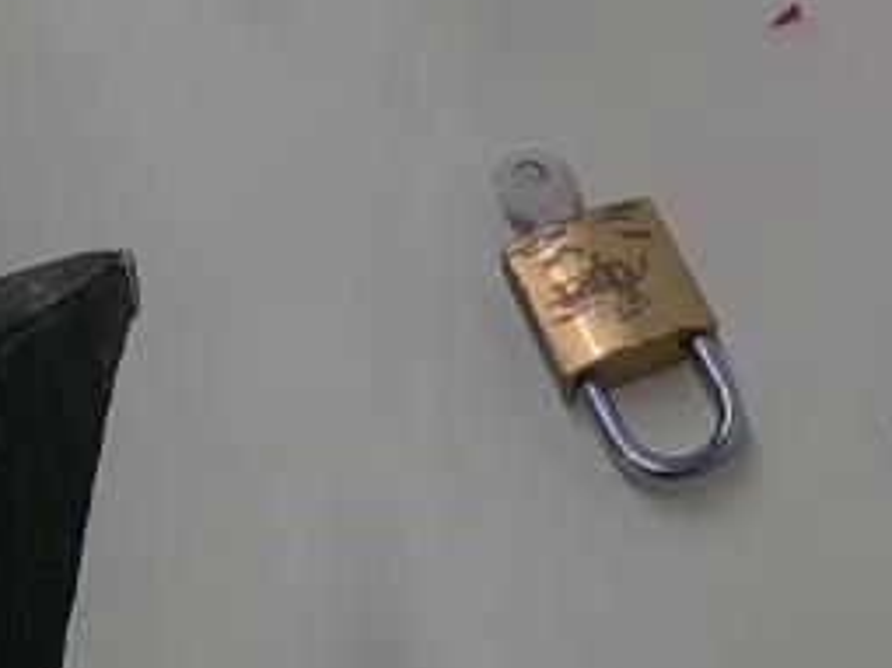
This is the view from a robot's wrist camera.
> Measure the width of the brass padlock at column 610, row 302 from the image.
(A) 24 millimetres
(B) 53 millimetres
(C) 11 millimetres
(D) 5 millimetres
(A)
